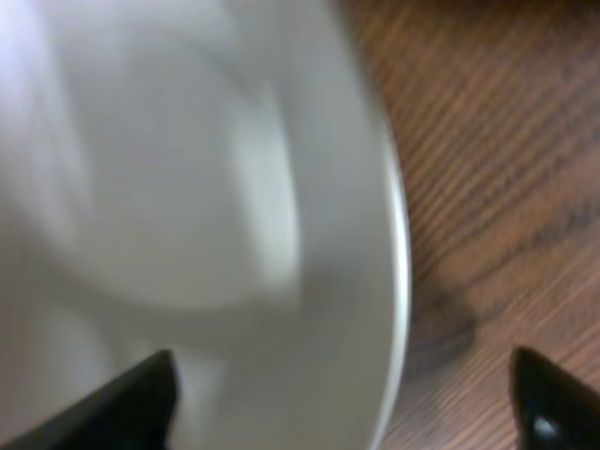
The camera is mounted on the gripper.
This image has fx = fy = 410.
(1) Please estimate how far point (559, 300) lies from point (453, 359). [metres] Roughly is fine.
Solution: approximately 0.03 metres
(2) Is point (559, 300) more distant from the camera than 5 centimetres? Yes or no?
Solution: yes
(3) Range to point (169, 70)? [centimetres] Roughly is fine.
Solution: approximately 13 centimetres
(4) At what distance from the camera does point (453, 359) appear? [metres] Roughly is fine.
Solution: approximately 0.11 metres
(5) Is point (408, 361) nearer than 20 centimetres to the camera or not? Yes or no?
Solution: yes
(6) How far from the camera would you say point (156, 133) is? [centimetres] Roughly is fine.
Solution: approximately 14 centimetres
